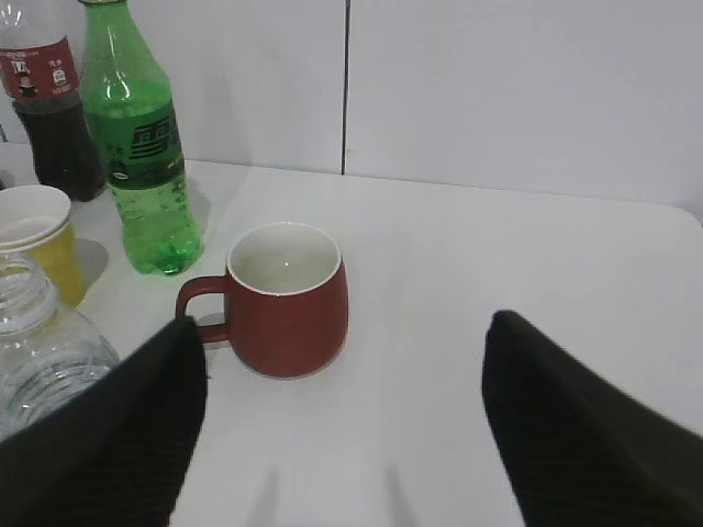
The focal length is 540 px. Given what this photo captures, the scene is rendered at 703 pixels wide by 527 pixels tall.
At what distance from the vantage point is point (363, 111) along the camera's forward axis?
536mm

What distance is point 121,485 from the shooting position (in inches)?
3.10

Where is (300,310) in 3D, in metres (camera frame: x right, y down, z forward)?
(-0.032, 0.040, 0.322)

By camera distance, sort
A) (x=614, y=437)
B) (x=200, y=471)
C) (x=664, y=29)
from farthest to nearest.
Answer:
(x=664, y=29) > (x=200, y=471) > (x=614, y=437)

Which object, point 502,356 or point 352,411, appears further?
point 352,411

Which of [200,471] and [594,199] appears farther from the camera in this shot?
[594,199]

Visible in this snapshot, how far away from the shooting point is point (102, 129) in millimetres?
356

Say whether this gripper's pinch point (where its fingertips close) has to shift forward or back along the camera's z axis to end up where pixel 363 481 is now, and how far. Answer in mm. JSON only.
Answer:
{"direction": "forward", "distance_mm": 188}

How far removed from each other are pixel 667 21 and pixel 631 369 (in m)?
0.286

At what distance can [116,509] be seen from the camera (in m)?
0.077

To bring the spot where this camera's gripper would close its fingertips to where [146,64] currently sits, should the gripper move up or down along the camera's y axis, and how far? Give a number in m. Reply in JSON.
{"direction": "up", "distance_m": 0.142}

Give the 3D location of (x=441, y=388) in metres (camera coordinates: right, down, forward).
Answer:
(0.057, 0.095, 0.356)

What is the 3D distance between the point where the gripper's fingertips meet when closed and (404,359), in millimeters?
260

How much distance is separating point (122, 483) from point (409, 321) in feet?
1.077

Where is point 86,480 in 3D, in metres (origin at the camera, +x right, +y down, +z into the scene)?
(-0.034, 0.030, 0.068)

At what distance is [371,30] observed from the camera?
484mm

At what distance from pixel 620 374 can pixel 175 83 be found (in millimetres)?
475

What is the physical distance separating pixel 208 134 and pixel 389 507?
424 millimetres

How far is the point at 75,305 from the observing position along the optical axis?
40.5 cm

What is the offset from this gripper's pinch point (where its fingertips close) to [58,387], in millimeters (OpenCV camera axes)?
(-128, 38, 118)

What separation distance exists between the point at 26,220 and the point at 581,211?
0.464m

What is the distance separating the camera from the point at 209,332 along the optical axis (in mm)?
365

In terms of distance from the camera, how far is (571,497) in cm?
8.2

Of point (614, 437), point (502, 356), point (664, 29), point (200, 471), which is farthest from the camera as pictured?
point (664, 29)

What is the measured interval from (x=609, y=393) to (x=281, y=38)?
1.573ft

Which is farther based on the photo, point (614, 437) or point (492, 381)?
point (492, 381)

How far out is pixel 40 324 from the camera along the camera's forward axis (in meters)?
0.241
